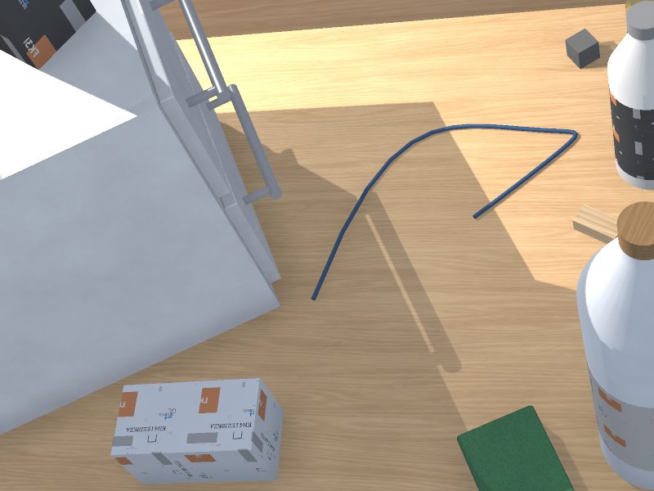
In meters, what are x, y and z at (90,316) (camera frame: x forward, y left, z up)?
(0.951, 0.207, -0.062)

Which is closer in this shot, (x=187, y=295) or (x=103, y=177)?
(x=103, y=177)

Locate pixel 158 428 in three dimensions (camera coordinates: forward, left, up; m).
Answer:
(0.916, 0.142, -0.153)

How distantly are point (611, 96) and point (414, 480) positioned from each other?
36.4cm

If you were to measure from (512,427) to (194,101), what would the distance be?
37.0 cm

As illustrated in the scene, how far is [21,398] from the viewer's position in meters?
1.008

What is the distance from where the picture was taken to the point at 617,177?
101.0cm

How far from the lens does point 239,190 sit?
1.015 meters

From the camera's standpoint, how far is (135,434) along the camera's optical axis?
0.918m

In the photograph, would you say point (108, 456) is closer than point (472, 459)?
No

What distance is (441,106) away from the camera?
111.3 cm

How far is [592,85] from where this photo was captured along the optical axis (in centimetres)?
107.6

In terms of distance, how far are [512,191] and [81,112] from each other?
16.62 inches

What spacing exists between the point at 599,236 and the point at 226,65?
480mm

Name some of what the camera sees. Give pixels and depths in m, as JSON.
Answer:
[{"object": "block", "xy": [596, 224], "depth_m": 0.973}, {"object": "cube", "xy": [582, 48], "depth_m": 1.074}]

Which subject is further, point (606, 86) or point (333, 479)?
point (606, 86)

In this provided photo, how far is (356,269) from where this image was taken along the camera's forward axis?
3.391 ft

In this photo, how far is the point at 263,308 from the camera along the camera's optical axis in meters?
1.029
